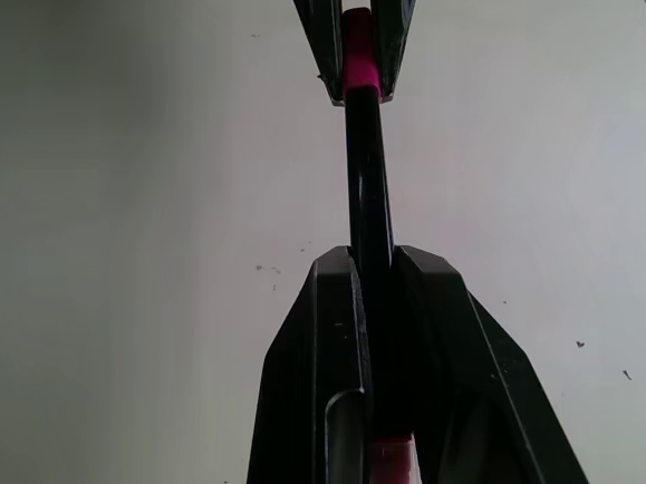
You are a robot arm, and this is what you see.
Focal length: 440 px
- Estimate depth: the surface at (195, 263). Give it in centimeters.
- Approximately 16.4 centimeters.
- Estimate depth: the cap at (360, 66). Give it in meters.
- Looks like 0.108 meters.
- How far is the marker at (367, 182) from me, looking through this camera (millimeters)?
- About 96 millimeters from the camera.
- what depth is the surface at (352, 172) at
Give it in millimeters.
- 98 millimeters or so.
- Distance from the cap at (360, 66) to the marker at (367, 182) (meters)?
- Close to 0.033 meters.
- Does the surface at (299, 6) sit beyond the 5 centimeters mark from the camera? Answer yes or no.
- Yes
